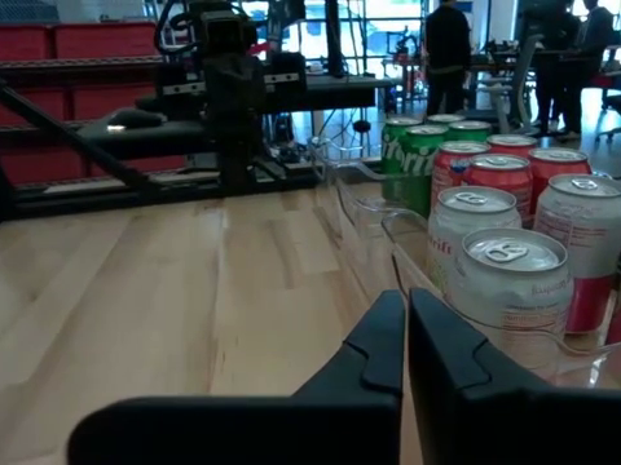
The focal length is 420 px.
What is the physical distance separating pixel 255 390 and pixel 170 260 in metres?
0.265

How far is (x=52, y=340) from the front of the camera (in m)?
0.398

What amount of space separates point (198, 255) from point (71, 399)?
237mm

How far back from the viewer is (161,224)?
0.652 metres

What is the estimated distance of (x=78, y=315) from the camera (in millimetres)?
433

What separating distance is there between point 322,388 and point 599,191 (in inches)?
12.47

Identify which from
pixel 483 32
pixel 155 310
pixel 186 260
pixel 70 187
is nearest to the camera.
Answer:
pixel 155 310

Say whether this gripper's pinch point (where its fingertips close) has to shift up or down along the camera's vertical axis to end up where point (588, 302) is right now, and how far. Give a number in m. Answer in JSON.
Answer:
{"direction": "down", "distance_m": 0.036}

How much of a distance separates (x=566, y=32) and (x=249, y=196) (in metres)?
3.786

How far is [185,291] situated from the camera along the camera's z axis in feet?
1.510

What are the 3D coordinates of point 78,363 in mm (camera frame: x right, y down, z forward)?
(-190, 108, 363)

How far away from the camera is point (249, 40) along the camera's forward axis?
563 mm

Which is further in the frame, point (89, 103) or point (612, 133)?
point (612, 133)

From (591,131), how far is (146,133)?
162.87 inches

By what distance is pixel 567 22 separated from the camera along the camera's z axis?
10.767 ft

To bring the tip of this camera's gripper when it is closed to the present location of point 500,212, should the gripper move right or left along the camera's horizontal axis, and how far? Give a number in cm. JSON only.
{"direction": "right", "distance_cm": 10.7}

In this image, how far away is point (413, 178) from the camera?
1.765 feet

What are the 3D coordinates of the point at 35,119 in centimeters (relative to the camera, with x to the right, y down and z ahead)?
(-38.9, -16.1, 63.6)

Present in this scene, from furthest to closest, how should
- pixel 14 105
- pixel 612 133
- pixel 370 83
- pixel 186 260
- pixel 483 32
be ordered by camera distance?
pixel 483 32 → pixel 612 133 → pixel 370 83 → pixel 14 105 → pixel 186 260

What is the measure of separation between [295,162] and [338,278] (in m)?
0.455

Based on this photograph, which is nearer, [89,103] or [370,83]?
[370,83]

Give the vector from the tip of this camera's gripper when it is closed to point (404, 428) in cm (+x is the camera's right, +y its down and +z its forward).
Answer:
(4.0, 11.0, 16.2)

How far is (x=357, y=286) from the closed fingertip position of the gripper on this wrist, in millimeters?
333

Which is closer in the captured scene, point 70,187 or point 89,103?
point 70,187

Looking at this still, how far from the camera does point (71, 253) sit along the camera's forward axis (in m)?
0.575

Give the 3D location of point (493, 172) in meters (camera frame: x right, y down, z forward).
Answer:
(0.164, -0.054, 0.362)

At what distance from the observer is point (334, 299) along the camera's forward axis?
16.52 inches
